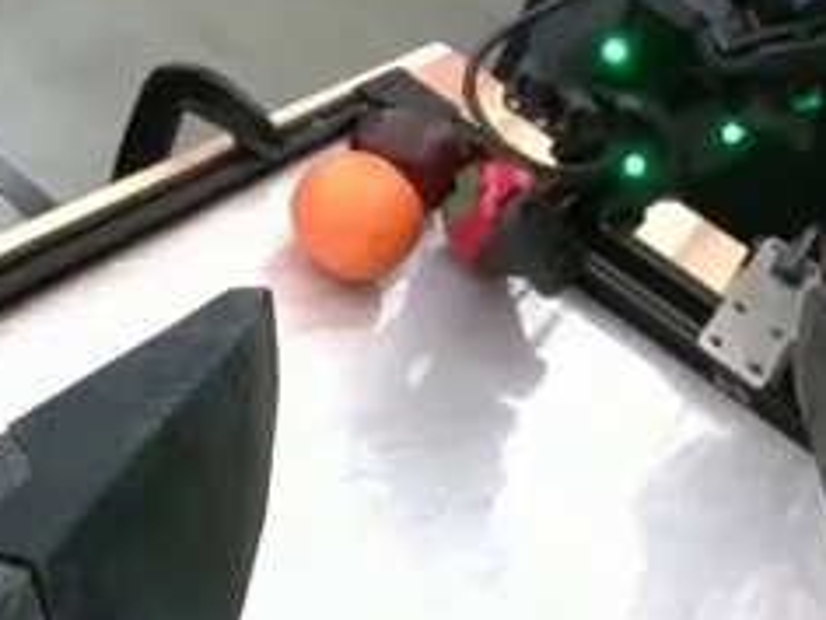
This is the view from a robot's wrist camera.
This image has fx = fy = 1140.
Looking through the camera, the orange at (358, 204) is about 64.4 centimetres away.
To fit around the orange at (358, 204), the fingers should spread 7.5 centimetres.
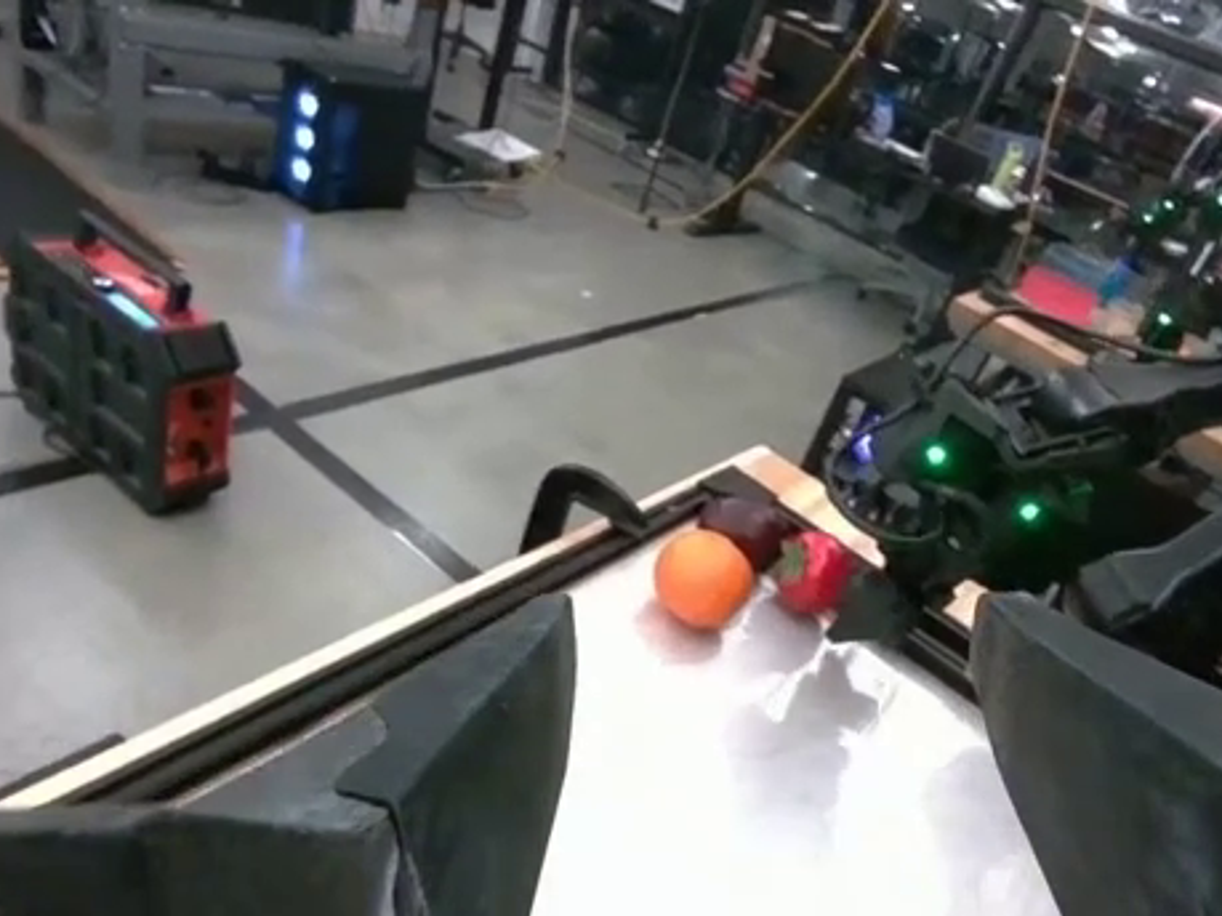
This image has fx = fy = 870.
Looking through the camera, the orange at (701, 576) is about 64.7 centimetres away.
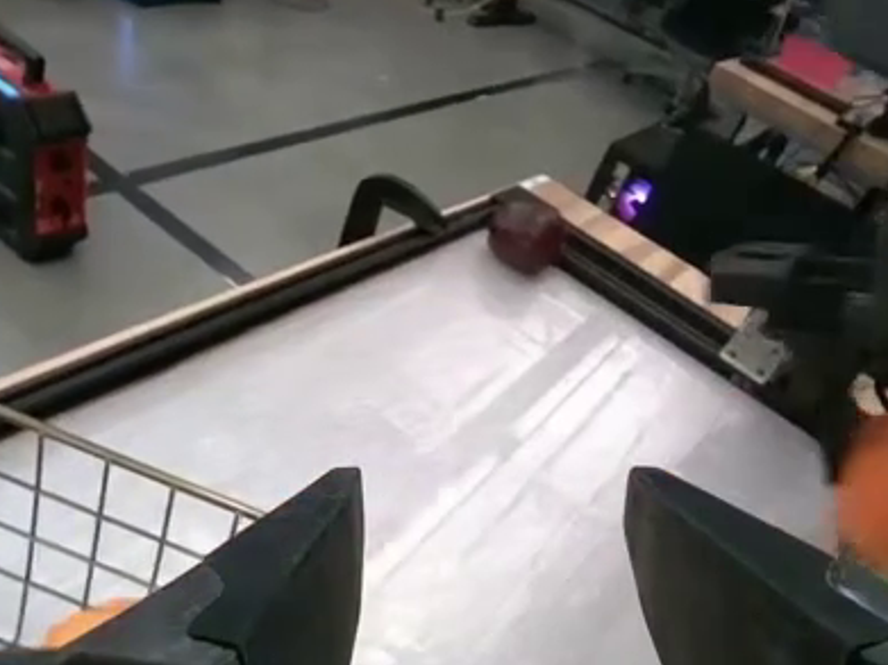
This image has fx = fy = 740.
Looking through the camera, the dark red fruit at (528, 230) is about 72.5 centimetres away.
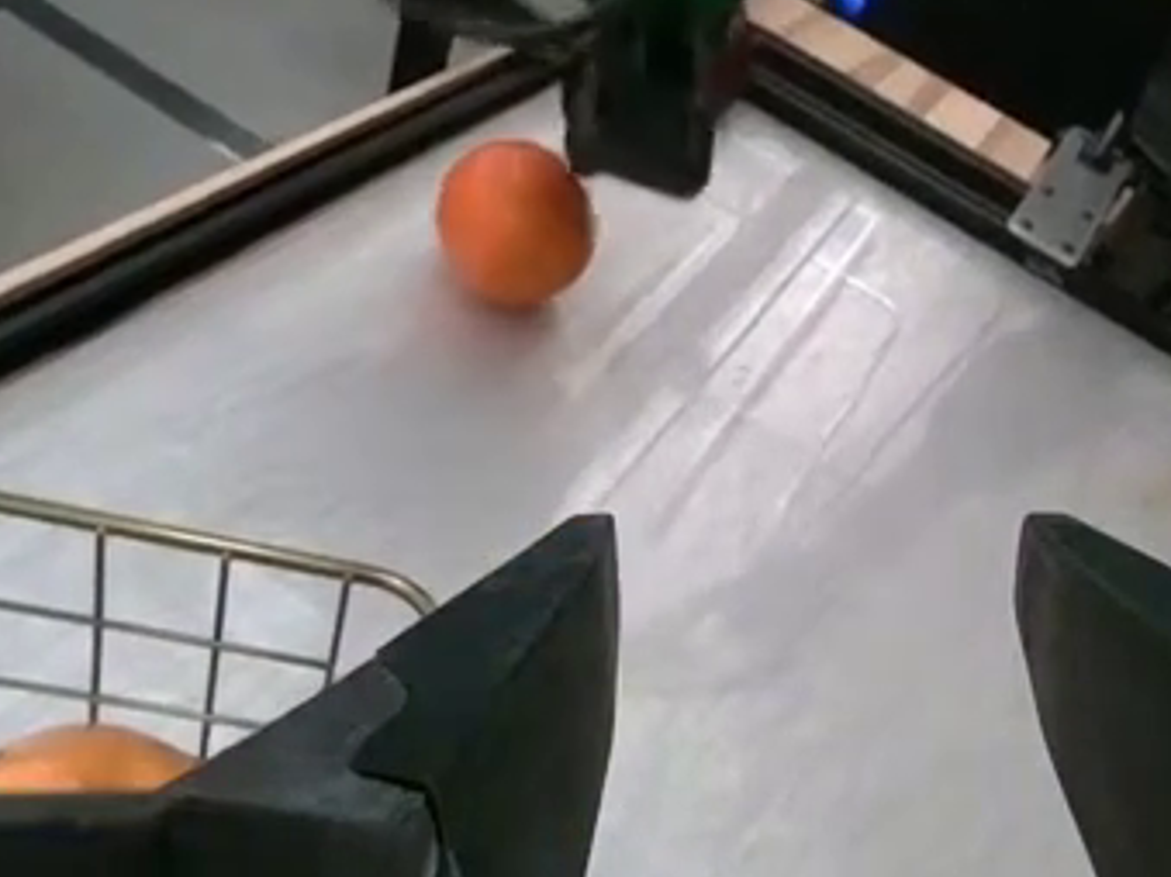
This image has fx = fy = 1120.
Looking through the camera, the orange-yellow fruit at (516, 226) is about 49.3 centimetres away.
